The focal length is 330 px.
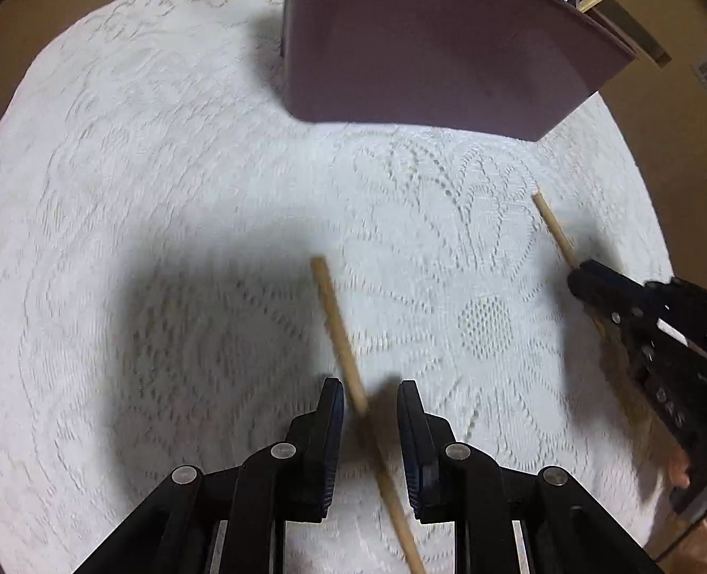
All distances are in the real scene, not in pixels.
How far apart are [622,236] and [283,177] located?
248 millimetres

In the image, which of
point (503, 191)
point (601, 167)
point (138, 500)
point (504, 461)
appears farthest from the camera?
point (601, 167)

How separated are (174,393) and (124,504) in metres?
0.06

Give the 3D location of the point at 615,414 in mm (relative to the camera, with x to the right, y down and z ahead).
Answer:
(173, 82, 152)

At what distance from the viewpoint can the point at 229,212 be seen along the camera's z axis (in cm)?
13.2

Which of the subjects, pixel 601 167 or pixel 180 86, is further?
pixel 601 167

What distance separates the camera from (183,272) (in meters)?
0.12

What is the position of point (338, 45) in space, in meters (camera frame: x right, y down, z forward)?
(-0.007, -0.096, 0.104)

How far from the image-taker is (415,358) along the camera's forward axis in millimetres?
134

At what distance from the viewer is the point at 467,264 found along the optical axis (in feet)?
0.49

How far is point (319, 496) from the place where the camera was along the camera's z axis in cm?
6.3

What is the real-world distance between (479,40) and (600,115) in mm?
254

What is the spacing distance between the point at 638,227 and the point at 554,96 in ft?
0.53

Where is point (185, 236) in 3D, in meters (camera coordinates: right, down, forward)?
(-0.071, -0.022, 0.125)

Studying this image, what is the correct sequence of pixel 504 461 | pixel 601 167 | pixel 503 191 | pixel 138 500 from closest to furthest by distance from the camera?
pixel 138 500
pixel 504 461
pixel 503 191
pixel 601 167

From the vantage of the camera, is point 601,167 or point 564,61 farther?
point 601,167

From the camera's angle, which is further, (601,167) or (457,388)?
(601,167)

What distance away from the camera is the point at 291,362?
123 millimetres

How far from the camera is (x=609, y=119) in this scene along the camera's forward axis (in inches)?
9.44

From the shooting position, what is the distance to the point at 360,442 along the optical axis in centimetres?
12.1

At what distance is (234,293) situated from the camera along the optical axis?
12.5 centimetres

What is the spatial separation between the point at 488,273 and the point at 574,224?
0.295 feet

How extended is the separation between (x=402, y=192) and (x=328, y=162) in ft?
0.12
